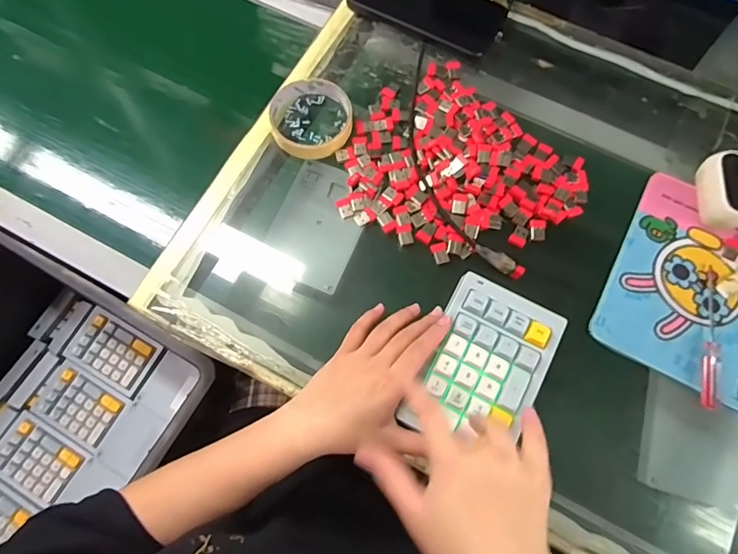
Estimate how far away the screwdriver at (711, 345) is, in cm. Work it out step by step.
Opposite edges: (712, 273), (709, 409)
Real size parallel to the image plane ≈ 11.9 cm
Size in the image = √((712 − 709)² + (409 − 273)²) = 136 px
Focal length ≈ 470 px
Depth = focal length × real size / size in the image = 470 × 11.9 / 136 = 41.1 cm
